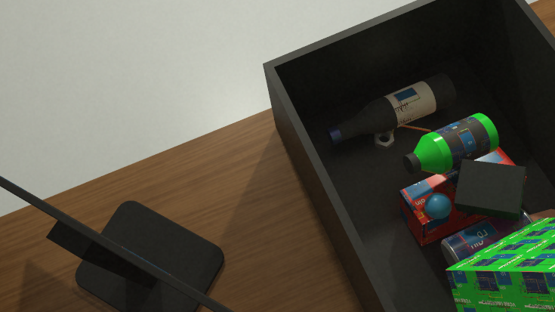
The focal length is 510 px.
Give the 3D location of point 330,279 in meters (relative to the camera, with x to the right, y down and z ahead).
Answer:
(0.088, 0.206, 0.852)

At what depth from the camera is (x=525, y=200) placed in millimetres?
870

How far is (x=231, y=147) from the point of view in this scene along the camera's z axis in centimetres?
95.8

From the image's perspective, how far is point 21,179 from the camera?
1.659 metres

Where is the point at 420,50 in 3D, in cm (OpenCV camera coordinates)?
(25.3, -18.7, 90.4)

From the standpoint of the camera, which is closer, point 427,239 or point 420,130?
point 427,239

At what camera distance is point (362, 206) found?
0.891 m

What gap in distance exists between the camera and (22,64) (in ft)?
6.006

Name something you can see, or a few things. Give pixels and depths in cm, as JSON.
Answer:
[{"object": "monitor", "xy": [146, 242], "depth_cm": 89.3}, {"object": "nut", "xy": [383, 144], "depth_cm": 91.3}, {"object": "bottle", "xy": [453, 145], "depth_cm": 74.0}, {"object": "ball", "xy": [438, 205], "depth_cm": 75.4}]

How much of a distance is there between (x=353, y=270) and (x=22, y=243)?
0.595 m

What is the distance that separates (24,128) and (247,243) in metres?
1.185

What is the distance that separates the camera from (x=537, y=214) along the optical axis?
0.796 m

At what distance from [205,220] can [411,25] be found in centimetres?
48.0

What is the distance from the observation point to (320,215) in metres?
0.859

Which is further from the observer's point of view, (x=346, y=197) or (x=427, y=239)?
(x=346, y=197)

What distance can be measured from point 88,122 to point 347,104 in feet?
3.507

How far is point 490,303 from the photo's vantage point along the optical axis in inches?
21.77
